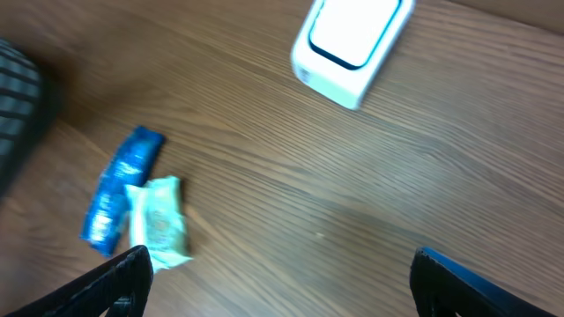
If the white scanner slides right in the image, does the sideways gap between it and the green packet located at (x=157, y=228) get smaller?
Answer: No
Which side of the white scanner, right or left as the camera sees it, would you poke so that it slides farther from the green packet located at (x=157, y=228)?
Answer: Left
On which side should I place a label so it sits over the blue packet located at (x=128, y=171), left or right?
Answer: Left
